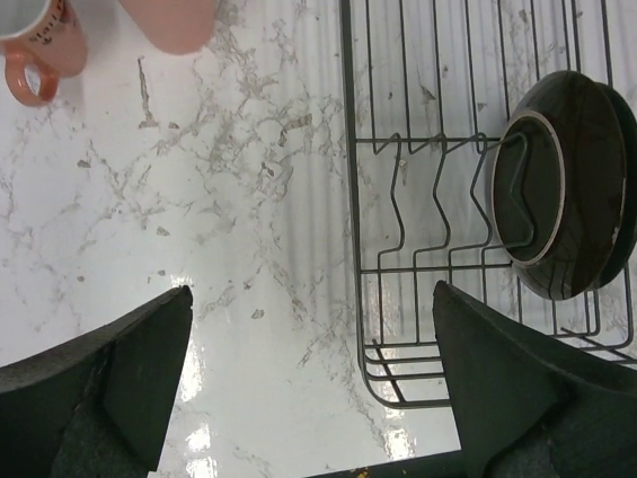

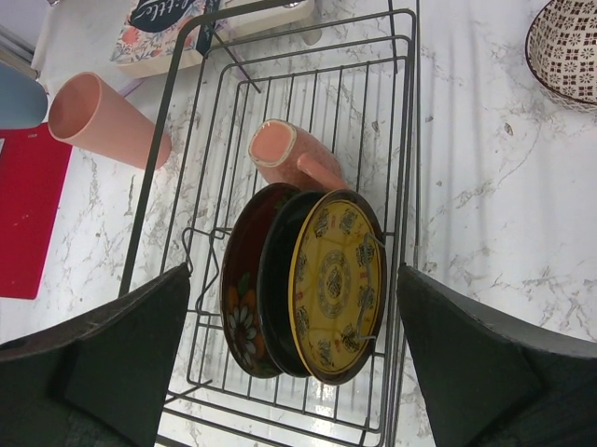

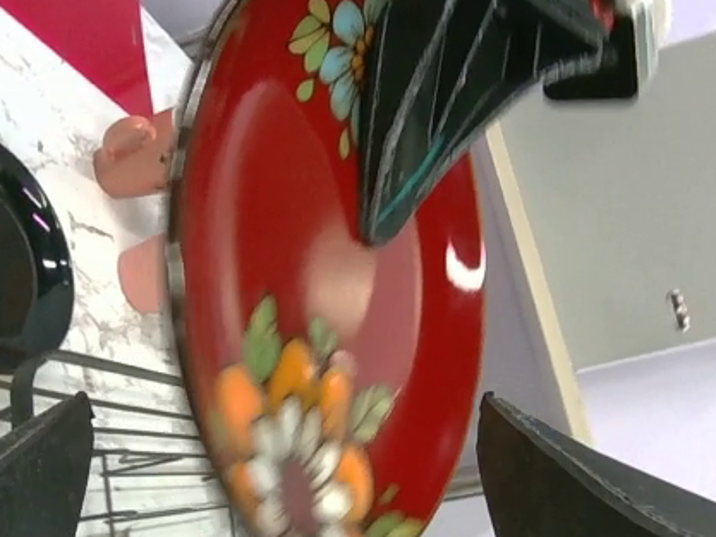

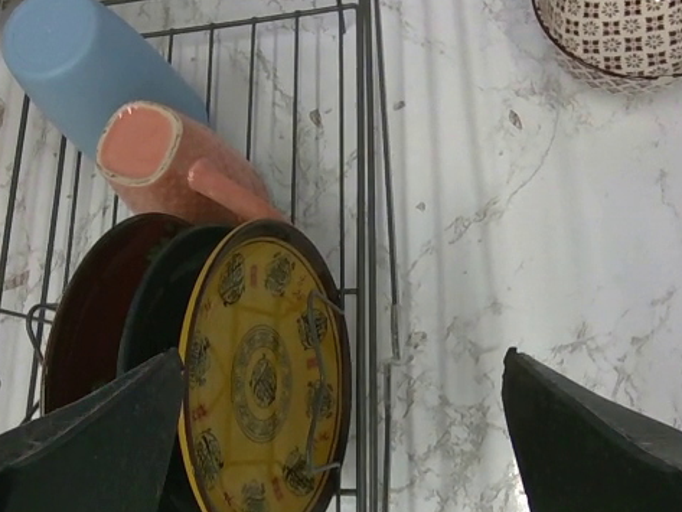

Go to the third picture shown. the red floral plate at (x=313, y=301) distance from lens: 173 mm
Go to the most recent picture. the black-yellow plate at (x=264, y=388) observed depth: 260 mm
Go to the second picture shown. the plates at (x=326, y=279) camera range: 282 mm
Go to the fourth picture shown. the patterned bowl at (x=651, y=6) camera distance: 343 mm
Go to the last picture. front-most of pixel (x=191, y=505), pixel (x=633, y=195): pixel (x=191, y=505)
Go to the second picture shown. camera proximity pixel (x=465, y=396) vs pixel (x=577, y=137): pixel (x=465, y=396)
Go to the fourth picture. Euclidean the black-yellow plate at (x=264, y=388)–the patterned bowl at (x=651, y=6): 318 mm
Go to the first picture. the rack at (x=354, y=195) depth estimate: 370 mm
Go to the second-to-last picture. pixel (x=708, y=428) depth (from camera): 758 mm
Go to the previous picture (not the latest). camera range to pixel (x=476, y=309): 240 mm
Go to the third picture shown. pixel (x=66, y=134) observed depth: 546 mm
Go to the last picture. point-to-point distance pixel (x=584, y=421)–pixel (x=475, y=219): 254 mm
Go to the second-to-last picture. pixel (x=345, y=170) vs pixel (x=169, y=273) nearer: pixel (x=169, y=273)
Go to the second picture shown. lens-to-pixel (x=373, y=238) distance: 327 mm
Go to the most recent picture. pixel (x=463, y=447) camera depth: 306 mm
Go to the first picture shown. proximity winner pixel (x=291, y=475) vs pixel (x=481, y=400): pixel (x=481, y=400)
